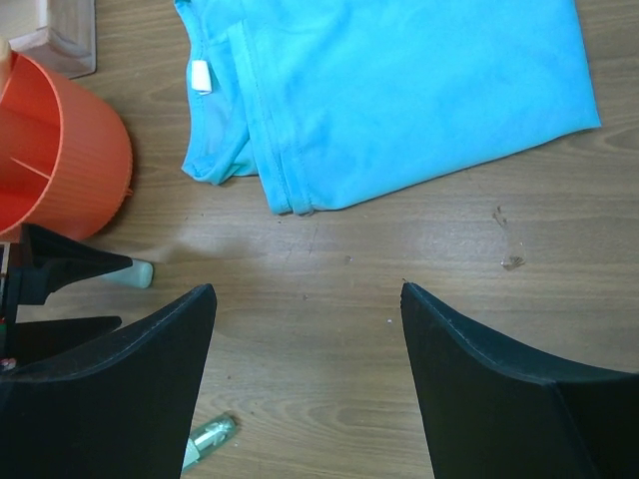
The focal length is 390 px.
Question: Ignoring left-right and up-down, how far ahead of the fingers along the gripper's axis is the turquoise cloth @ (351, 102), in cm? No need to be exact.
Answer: The turquoise cloth @ (351, 102): 20 cm.

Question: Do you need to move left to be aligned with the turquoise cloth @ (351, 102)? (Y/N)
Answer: N

